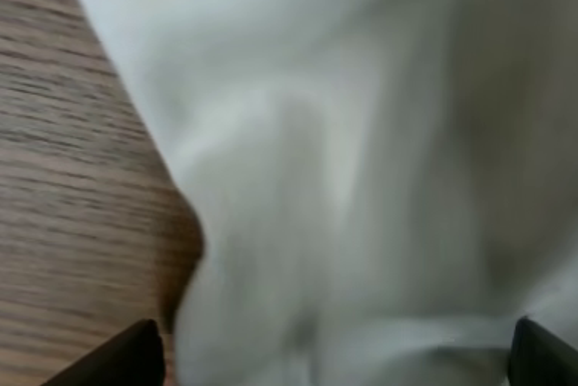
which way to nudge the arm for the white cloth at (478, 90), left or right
Right.
